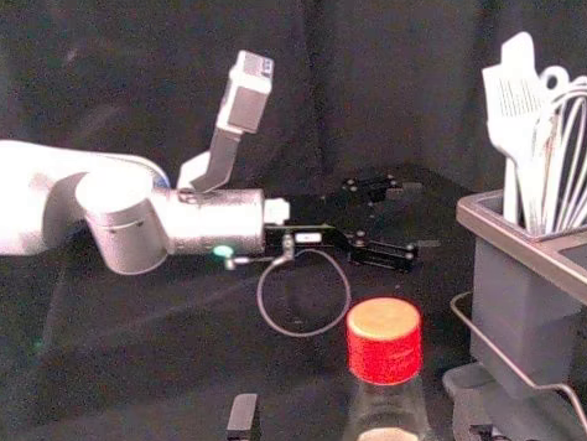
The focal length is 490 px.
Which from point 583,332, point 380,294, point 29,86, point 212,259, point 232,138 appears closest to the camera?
point 232,138

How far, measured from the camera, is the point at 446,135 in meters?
0.887

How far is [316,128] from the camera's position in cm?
84.5

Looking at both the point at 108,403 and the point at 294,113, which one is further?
the point at 294,113

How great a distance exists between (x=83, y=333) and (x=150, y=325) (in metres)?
0.068

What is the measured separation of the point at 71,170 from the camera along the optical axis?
1.426 ft

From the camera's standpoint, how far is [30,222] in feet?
1.330

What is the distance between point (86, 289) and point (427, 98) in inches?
24.73

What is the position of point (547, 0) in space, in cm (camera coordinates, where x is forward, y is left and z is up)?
(77.5, -41.8, 36.1)

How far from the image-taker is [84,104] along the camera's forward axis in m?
0.760

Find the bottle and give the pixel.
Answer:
(386, 426)

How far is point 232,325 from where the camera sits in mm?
491

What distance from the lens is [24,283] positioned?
827 millimetres

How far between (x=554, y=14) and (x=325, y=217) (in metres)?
0.635

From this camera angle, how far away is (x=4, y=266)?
0.811 meters

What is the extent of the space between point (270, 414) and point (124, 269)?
177 millimetres

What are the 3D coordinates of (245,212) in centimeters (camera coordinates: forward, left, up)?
(41.2, 3.9, 0.7)

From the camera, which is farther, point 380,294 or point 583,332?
point 380,294
